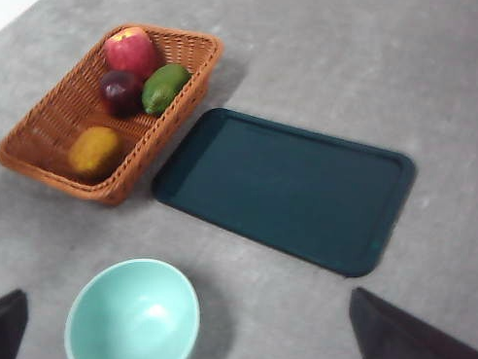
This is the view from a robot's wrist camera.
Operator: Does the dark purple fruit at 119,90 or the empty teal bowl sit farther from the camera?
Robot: the dark purple fruit
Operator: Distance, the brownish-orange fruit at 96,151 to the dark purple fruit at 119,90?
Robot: That's roughly 0.108 m.
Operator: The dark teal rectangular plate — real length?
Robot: About 0.268 m, I think.
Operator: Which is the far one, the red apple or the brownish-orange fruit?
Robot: The red apple is further.
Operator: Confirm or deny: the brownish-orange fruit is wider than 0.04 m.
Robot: yes
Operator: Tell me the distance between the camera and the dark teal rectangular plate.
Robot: About 0.492 m from the camera.
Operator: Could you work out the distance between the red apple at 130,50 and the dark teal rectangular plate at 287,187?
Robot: I get 0.282 m.
